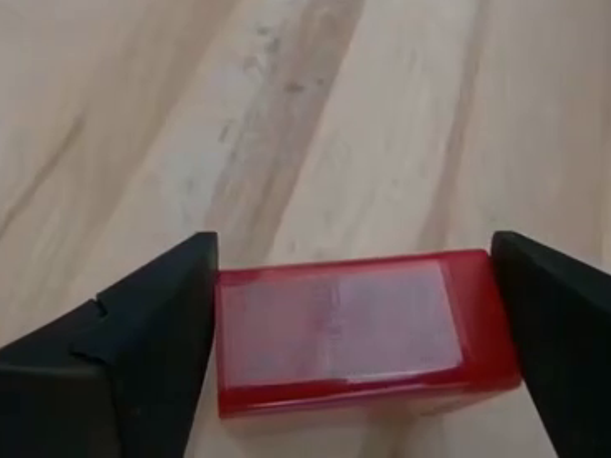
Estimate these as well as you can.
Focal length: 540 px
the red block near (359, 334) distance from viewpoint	0.093m
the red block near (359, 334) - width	0.024m
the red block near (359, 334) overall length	0.051m
